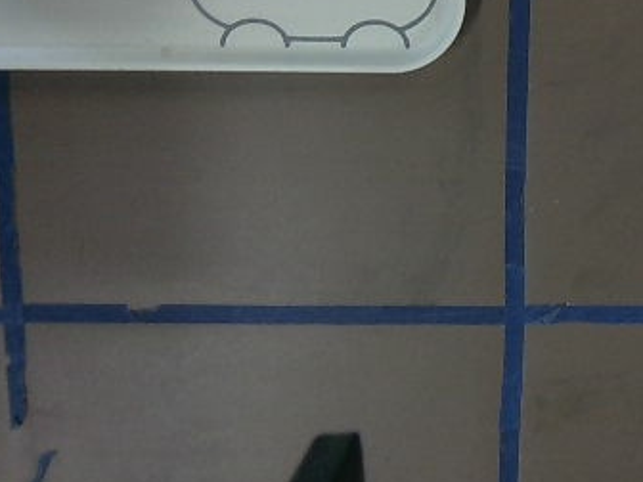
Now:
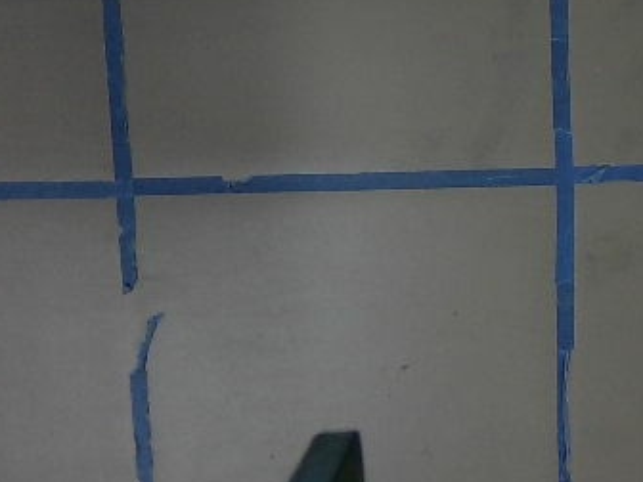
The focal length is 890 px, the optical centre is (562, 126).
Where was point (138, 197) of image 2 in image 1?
[29, 325]
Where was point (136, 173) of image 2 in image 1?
[27, 298]
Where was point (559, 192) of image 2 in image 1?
[508, 332]
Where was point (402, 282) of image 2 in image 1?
[329, 424]
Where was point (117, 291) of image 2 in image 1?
[4, 426]
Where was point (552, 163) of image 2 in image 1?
[501, 301]
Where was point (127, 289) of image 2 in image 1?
[15, 424]
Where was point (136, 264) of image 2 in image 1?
[26, 397]
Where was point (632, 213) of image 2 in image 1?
[586, 357]
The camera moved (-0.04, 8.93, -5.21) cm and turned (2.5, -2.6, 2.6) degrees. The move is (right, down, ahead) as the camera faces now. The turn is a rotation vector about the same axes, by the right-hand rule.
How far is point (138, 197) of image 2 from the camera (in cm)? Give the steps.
Same point in image 1: (29, 325)
Lens distortion: small
With the camera's turn undone = (29, 325) rotated by (-2.5, 2.6, -2.6) degrees = (87, 383)
Parallax in y = 383 - 197 = 186 px
Pixels from centre = 383 - 126 = 257 px
Depth = (focal length * move down - pixels from centre * move ahead) / parallax = (890 * 8.93 - 257 * (-5.21)) / 186 = (7947.7 - (-1338.97)) / 186 = 9286.67 / 186 = 49.9 cm
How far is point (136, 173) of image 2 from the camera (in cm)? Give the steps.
Same point in image 1: (27, 298)
Lens distortion: small
With the camera's turn undone = (27, 298) rotated by (-2.5, 2.6, -2.6) degrees = (85, 357)
Parallax in y = 357 - 173 = 184 px
Pixels from centre = 357 - 126 = 231 px
Depth = (focal length * move down - pixels from centre * move ahead) / parallax = (890 * 8.93 - 231 * (-5.21)) / 184 = (7947.7 - (-1203.51)) / 184 = 9151.21 / 184 = 49.7 cm
